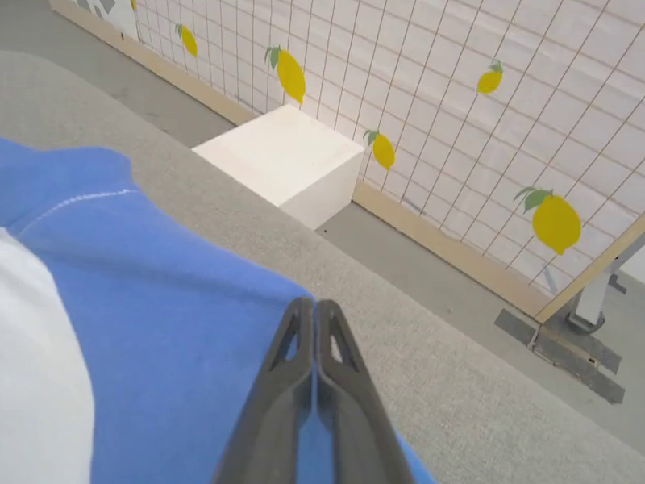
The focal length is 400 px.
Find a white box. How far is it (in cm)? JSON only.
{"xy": [286, 162], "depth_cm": 74.8}
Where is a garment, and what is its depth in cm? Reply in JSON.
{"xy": [162, 322], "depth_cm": 18.4}
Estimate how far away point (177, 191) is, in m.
0.35
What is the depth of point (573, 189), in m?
0.59
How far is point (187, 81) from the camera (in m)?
1.06
